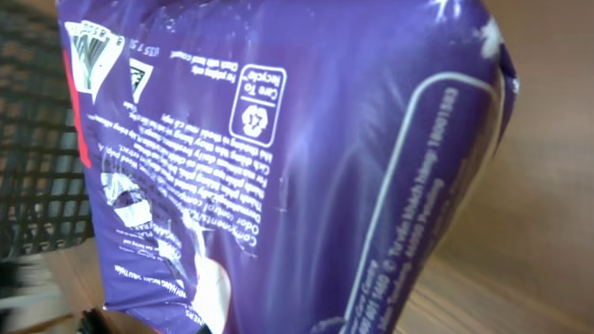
Question: How far does the camera sit from point <4, 105>? (in mm) No need to be exact.
Answer: 411

Question: Along the viewing direction, how far away is point <573, 181>? (in mm) No need to be exact.
Answer: 216

Question: What distance separates point <501, 216> from the camera? (in mm) No need to be exact.
Answer: 238

Question: Compute the depth of point <447, 325> in camera coordinates. (in mm) No need to be exact.
Answer: 252

Question: Between point <447, 325> and point <501, 216>, how far is it? (in mm) No need to be exact.
Answer: 91

Question: If I'm looking through this camera, how far away is point <531, 16>? (in mm) No need to be exact.
Answer: 237

